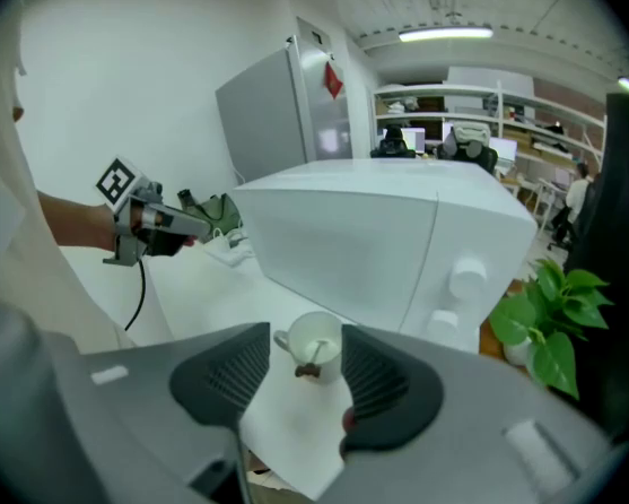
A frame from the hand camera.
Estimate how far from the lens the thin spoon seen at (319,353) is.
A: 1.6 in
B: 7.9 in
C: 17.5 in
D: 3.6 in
B
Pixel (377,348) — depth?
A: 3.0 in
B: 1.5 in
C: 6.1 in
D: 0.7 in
A
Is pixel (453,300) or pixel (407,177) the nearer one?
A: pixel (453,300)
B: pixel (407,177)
A
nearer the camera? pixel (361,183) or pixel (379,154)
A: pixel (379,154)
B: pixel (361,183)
B
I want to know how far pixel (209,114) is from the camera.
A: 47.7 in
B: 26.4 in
B
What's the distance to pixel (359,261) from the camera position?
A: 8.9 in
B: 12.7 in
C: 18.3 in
A
